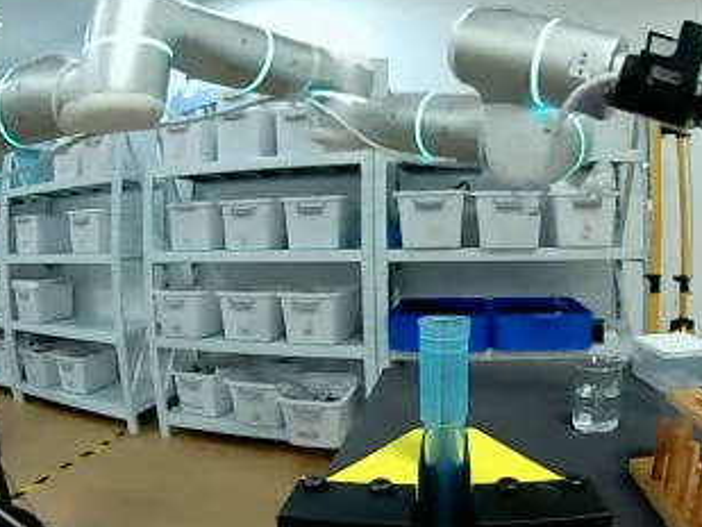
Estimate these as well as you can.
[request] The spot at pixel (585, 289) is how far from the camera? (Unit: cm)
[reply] 229.7 cm
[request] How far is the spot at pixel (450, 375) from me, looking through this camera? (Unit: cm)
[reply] 11.9 cm
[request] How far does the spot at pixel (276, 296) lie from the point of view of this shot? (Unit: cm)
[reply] 218.2 cm
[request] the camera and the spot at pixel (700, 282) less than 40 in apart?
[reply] Nope
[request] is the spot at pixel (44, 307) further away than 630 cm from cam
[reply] Nope
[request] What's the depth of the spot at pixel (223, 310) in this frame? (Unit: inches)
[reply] 87.1 in
